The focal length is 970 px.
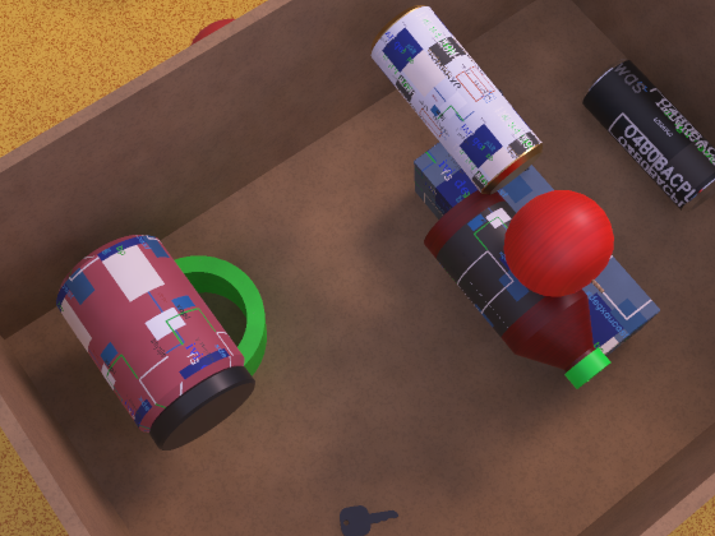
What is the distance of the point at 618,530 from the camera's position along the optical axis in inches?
23.43

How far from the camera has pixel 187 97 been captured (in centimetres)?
63.9

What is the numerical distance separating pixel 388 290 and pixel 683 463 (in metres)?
0.260

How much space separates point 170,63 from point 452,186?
0.248 metres

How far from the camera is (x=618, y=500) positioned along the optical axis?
2.428 ft

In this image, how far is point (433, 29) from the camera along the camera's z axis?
662 millimetres

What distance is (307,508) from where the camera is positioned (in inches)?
28.53

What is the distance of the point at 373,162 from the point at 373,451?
9.72 inches

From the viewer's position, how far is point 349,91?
796 mm

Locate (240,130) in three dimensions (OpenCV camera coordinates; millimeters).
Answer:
(-88, -103, 728)

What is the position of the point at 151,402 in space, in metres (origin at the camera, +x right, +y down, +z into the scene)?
(-0.133, 0.087, 0.622)

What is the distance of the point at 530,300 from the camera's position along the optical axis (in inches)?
25.86

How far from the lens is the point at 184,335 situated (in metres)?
0.632

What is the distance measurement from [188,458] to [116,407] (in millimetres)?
69

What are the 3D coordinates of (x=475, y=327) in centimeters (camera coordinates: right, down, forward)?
(9.5, 4.8, 78.3)

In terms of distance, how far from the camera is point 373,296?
787 millimetres
